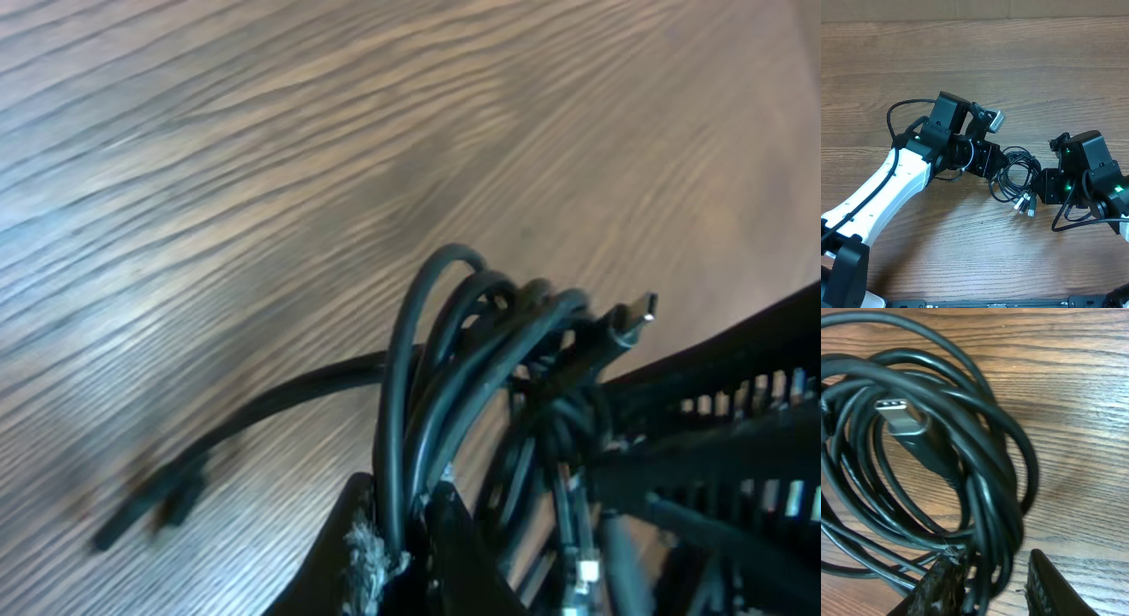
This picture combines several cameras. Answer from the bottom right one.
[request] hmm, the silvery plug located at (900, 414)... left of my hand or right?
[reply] left
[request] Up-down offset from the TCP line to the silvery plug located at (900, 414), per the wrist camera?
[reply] up by 51 mm
